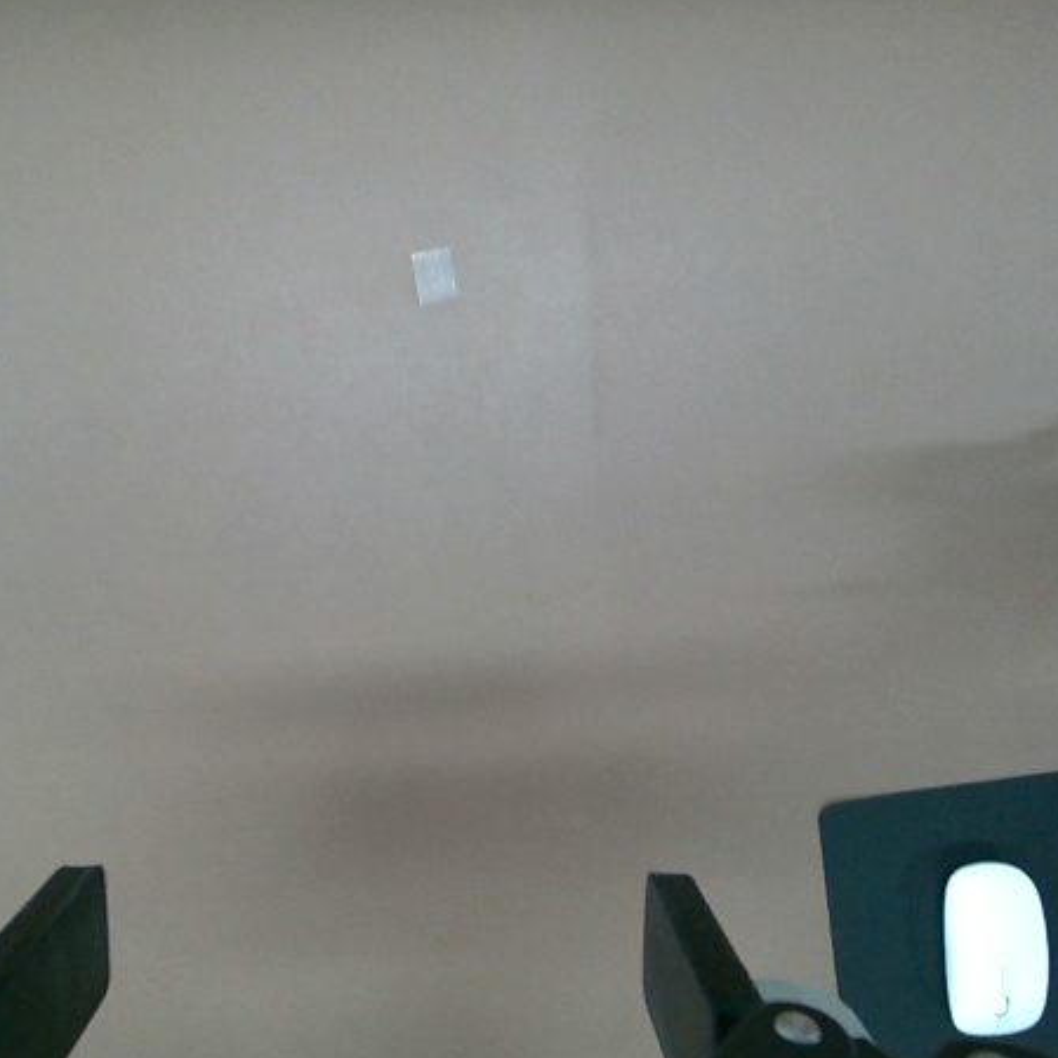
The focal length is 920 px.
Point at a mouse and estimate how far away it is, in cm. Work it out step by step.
Position in the image: (990, 901)
Edges: (947, 950), (1048, 946)
Span in pixels = √((1048 - 947)² + (950 - 946)²) = 101 px
Physical span ≈ 6.1 cm
Distance = focal length × physical span / span in pixels = 920 × 6.1 / 101 = 55.6 cm
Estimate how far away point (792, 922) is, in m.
0.58
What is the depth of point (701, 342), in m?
0.55
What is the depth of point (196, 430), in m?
0.57
